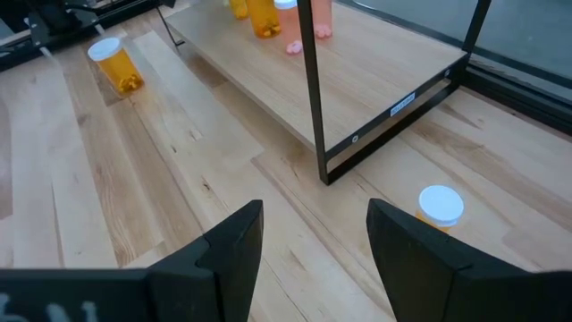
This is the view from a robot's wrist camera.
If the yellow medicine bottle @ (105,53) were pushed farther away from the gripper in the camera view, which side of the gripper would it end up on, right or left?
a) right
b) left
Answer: b
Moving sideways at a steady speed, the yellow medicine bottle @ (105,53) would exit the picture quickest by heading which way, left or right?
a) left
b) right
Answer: a
